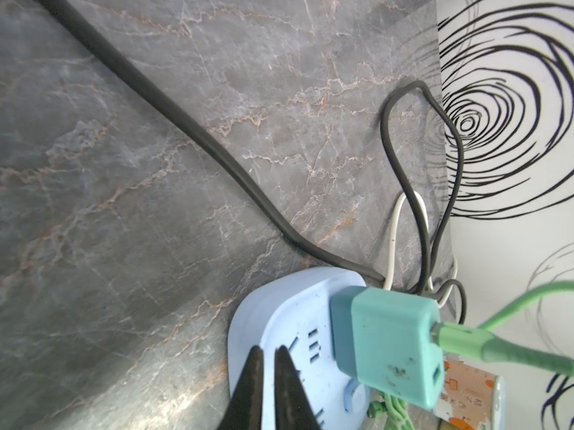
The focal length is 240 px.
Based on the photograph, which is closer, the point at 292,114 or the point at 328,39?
the point at 292,114

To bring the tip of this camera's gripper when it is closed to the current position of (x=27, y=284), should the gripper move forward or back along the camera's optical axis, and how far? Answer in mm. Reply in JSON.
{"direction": "back", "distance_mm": 21}

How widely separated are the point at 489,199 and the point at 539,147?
8.6 cm

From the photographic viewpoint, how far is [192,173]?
0.373 feet

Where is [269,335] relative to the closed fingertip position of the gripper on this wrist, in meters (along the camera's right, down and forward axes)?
(-0.001, -0.001, 0.012)

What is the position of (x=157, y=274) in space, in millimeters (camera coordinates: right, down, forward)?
(-57, 25, 102)

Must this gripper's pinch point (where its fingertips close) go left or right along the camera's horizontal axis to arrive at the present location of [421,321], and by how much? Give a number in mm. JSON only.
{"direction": "right", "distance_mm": 63}

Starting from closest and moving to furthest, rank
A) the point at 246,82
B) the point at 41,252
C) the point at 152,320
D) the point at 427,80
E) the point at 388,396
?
1. the point at 41,252
2. the point at 152,320
3. the point at 246,82
4. the point at 388,396
5. the point at 427,80

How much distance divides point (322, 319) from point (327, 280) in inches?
0.77

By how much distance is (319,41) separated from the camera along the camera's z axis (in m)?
0.184

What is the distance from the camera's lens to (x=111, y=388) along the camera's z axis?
0.089 meters

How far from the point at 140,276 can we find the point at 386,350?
114mm

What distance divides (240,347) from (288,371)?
0.041 meters

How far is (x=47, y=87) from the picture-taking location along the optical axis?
7.8cm

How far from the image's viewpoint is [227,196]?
127 millimetres

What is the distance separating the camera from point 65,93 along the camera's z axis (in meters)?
0.082

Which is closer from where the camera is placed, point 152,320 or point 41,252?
point 41,252

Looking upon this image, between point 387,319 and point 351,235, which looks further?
point 351,235

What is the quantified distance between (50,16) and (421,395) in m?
0.197

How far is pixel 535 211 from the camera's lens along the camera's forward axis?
1.261 ft

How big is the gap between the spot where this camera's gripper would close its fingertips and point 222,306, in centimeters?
4.0

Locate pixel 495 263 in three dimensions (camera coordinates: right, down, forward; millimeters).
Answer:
(344, 75, 426)

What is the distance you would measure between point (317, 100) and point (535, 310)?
1.562 feet

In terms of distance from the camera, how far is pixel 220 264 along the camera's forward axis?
0.403 feet

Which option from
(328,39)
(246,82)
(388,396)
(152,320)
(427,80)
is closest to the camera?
(152,320)

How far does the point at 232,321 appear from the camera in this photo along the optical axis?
0.122 m

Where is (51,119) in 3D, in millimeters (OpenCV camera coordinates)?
(-83, -32, 79)
